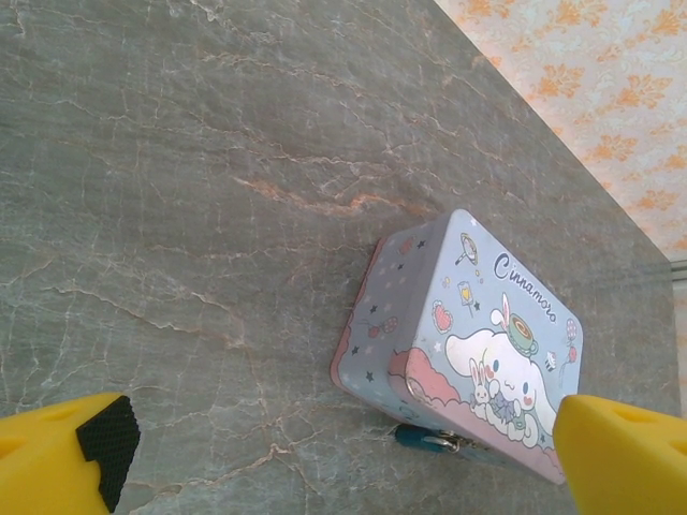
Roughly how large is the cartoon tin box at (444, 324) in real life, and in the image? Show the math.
Physical size ≈ 18.6 cm
Edge pixels: (358, 291), (580, 377)
Size in pixels = √((580 - 358)² + (377 - 291)²) = 238 px
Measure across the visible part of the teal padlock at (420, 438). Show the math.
Physical size ≈ 4.8 cm
Edge pixels: (394, 433), (459, 446)
Size in pixels = √((459 - 394)² + (446 - 433)²) = 66 px
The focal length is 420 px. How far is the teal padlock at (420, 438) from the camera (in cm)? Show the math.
Depth = focal length × physical size / size in pixels = 420 × 4.8 / 66 = 30.5 cm
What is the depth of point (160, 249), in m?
0.234
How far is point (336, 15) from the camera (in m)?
0.354
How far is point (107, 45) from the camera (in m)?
0.238
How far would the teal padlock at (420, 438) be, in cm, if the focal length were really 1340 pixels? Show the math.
Depth = focal length × physical size / size in pixels = 1340 × 4.8 / 66 = 97.5 cm
